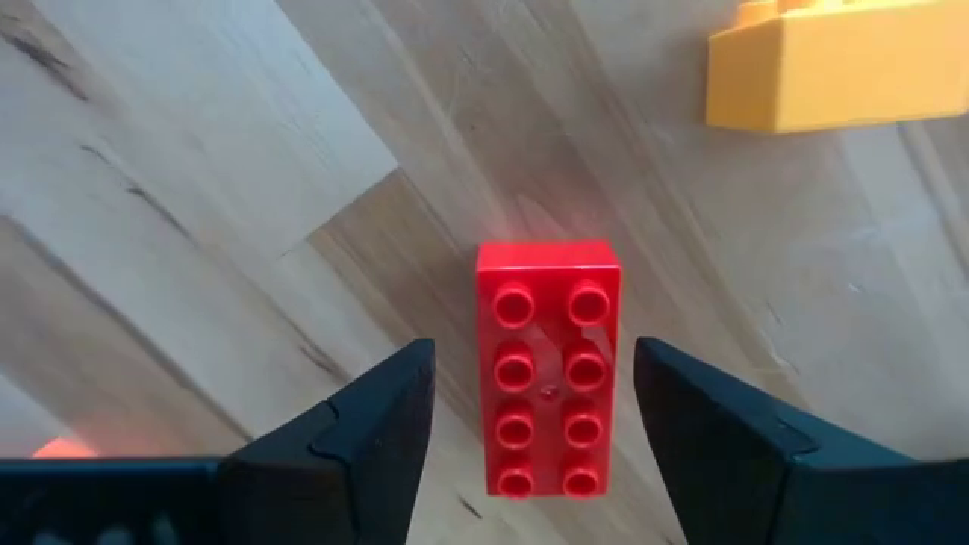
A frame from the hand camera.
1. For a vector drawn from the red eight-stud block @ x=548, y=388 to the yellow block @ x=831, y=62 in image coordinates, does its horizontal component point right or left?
right
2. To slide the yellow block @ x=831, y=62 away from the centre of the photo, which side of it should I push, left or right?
left
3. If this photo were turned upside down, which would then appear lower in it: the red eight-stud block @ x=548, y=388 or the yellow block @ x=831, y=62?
the yellow block
